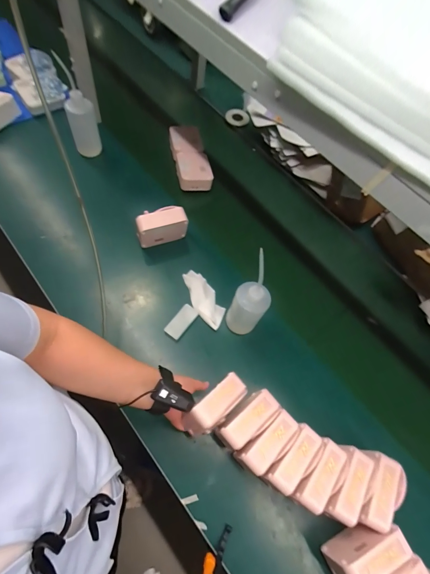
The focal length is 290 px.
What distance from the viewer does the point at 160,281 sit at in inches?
29.30

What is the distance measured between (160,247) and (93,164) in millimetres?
356

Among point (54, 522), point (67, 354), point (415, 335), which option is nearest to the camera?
point (54, 522)

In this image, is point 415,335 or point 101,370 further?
point 415,335

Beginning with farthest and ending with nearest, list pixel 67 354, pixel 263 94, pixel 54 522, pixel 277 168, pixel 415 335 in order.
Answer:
pixel 277 168
pixel 415 335
pixel 263 94
pixel 67 354
pixel 54 522

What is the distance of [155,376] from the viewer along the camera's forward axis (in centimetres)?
48.7

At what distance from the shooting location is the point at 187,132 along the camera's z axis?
94.8 cm

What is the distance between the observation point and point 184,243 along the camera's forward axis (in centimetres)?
81.8

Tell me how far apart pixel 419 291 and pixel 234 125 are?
0.803 m

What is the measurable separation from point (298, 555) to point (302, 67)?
79.5 centimetres

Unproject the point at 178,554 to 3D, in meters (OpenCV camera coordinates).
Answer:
(-0.127, 0.934, 0.956)

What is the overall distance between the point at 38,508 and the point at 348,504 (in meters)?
0.516

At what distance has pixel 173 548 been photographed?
3.178 ft

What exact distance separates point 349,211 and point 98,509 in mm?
927

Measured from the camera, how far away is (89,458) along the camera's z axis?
34.3cm

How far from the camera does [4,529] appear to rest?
18.4cm

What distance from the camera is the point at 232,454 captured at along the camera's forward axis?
0.593 meters

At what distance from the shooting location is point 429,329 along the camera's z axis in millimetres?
796

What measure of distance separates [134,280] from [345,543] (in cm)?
69.5

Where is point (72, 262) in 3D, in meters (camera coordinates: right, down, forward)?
(-0.396, -0.064, 0.796)

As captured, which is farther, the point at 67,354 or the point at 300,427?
the point at 300,427

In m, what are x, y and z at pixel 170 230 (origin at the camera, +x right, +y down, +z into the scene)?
(-0.116, -0.142, 0.752)

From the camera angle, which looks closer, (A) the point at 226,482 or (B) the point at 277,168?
(A) the point at 226,482
